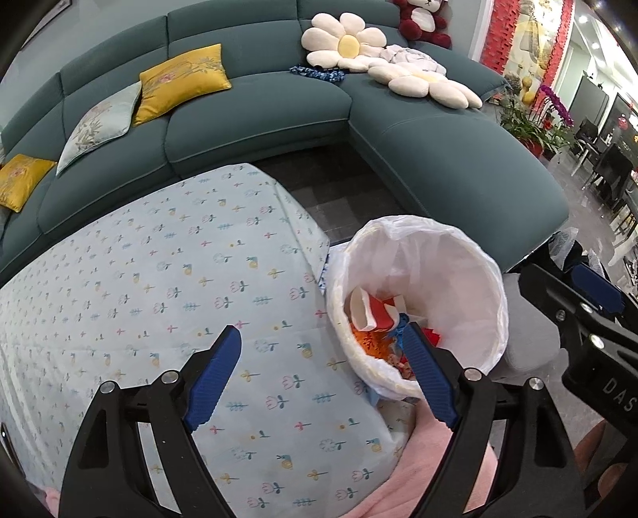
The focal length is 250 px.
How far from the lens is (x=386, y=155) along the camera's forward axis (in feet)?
2.238

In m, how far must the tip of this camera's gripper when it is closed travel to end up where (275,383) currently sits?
0.160

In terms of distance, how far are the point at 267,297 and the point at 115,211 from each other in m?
0.399

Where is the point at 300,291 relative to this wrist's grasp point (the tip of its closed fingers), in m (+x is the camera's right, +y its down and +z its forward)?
(-0.024, 0.006, 0.173)

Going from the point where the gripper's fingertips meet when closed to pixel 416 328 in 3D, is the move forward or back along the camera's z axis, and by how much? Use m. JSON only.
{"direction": "back", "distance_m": 0.025}

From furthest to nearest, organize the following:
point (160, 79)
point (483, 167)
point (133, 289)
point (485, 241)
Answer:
1. point (160, 79)
2. point (483, 167)
3. point (485, 241)
4. point (133, 289)

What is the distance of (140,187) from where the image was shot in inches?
26.48

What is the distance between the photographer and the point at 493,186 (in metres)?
0.513

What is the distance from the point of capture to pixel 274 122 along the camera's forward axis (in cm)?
74.0

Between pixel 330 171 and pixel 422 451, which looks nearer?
pixel 422 451

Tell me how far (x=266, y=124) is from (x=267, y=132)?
0.030 metres

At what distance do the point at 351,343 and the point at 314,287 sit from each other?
9.2 cm

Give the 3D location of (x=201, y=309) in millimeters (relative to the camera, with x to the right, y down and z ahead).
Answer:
(-151, 65, 284)

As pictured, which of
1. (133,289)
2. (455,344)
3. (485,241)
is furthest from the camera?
(485,241)

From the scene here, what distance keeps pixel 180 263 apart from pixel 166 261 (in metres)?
0.027

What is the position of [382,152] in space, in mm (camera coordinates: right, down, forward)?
(194, -331, 691)

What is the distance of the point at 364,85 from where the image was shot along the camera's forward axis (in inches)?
32.12

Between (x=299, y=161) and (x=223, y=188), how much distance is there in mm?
819

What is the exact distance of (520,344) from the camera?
428mm

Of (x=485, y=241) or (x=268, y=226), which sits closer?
(x=268, y=226)

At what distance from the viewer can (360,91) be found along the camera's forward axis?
2.608 ft

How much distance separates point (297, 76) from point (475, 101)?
0.764 m

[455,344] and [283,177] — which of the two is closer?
[455,344]

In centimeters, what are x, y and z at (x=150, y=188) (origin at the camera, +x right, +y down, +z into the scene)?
(-61.3, -25.6, 70.9)

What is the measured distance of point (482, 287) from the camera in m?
0.315

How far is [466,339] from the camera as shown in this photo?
1.062 ft

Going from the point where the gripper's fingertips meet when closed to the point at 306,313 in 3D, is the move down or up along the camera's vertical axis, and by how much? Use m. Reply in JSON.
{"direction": "down", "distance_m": 0.030}
